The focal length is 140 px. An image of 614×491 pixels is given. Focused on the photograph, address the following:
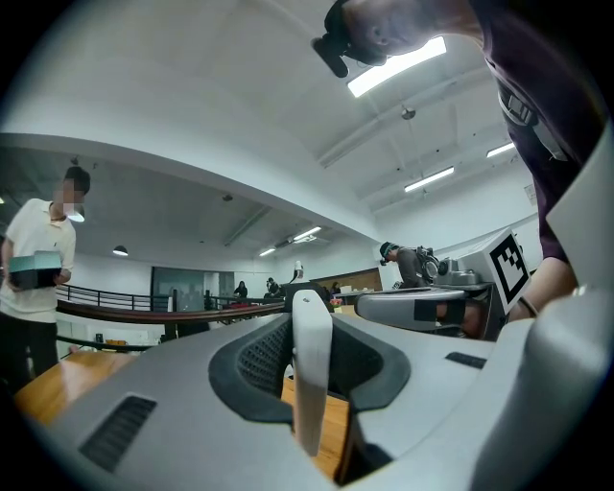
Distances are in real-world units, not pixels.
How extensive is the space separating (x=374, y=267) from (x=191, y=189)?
20.390 ft

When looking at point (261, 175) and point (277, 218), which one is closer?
point (261, 175)

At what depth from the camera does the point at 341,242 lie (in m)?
6.15

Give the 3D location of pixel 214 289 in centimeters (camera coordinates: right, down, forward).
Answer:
(-394.3, 191.7, 537.2)

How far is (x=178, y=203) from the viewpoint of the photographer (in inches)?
111.85

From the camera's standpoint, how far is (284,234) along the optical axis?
602.5cm

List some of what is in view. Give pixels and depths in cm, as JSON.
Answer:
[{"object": "remote control", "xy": [311, 374], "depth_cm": 7.7}]

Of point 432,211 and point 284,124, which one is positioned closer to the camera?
point 284,124

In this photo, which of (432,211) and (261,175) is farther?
(432,211)

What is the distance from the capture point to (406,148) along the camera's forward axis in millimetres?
2796

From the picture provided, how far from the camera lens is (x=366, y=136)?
243.3cm

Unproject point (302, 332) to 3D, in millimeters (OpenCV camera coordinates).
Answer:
(-3, 54, 80)

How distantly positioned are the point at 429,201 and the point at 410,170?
146.0 cm

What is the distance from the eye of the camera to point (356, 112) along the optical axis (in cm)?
214.5

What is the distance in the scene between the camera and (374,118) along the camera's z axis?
2.12 m

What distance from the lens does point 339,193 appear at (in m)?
3.42

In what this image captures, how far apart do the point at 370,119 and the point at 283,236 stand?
16.614ft

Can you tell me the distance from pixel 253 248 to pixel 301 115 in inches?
218.38
